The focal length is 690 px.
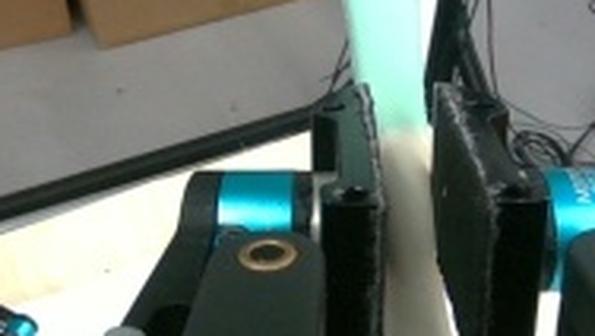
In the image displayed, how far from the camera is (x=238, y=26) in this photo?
1.952 meters

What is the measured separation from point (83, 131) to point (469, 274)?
1.626 metres

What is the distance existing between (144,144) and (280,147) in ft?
3.203

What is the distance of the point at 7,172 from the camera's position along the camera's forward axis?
1.527m

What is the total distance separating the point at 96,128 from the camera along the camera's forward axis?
163.7 centimetres

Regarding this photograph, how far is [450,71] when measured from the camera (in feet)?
4.794

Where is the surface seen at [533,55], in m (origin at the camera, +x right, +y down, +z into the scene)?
(0.668, -0.318, 1.895)

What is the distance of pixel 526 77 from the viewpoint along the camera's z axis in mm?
1824

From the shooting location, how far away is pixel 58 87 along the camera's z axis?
174.4 cm

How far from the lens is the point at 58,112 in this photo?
1.672m

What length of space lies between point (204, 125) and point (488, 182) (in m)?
1.589

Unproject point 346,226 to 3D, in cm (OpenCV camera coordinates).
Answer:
(0.6, 0.7, 8.0)

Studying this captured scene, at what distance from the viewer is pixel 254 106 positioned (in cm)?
170.1

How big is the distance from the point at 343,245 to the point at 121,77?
177.2 centimetres

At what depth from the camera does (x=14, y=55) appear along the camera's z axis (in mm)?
1836

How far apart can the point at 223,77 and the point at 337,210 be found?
173.0 cm

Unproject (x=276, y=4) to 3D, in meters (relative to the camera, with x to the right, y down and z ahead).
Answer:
(-0.060, -0.491, 2.040)
